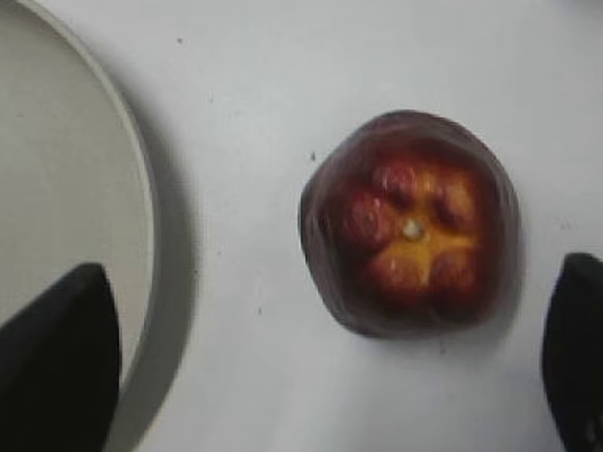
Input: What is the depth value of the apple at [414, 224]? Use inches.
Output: Approximately 7.6 in.
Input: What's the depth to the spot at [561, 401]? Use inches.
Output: Looks like 4.6 in.
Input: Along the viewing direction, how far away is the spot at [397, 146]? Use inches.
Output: Close to 7.9 in.
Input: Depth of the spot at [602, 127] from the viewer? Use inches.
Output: Depth: 10.4 in.
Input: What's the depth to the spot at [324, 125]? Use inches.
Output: It's roughly 10.8 in from the lens.
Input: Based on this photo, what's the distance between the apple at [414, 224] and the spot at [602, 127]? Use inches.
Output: They're about 4.3 in apart.
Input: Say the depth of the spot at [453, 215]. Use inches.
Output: 7.6 in from the camera.
